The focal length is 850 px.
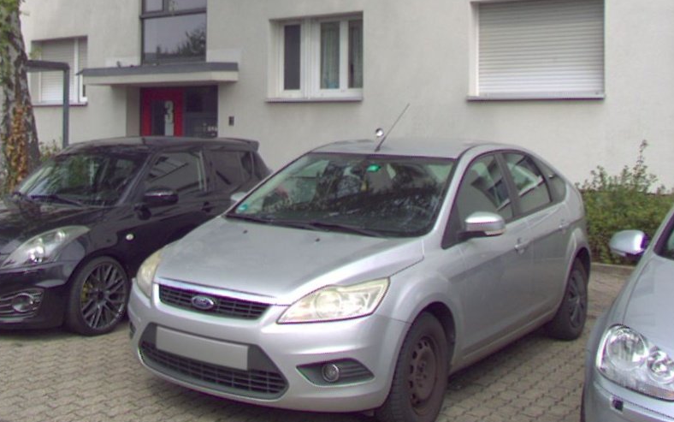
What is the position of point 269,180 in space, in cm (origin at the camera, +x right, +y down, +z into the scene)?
(-48, -21, 594)

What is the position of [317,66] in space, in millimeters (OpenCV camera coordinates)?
(-313, -2239, 13639)

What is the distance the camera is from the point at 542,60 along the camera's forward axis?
38.9 ft

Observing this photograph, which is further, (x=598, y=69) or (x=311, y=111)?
(x=311, y=111)

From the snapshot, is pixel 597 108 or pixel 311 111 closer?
pixel 597 108

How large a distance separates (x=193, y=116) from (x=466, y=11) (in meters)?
5.43

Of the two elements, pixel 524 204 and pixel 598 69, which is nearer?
pixel 524 204

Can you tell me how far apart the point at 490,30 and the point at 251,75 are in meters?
3.92

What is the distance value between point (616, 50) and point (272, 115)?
5.20 meters

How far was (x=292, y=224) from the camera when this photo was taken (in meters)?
5.36

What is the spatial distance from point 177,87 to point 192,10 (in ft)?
8.40

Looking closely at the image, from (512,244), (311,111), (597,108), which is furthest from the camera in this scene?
(311,111)

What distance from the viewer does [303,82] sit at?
1376cm

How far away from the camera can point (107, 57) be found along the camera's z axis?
15.6 m

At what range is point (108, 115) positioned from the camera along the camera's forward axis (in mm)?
15672

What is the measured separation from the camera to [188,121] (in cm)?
1515

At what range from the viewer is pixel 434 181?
7.83 metres

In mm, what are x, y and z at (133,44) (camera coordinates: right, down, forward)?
(-3754, -2971, 15219)

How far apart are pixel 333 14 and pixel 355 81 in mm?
1088

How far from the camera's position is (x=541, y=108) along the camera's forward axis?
1164 centimetres

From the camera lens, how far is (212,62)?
1430 cm

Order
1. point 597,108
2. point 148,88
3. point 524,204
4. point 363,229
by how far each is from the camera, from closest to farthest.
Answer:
point 363,229, point 524,204, point 597,108, point 148,88

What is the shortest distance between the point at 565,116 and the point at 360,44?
3469 millimetres
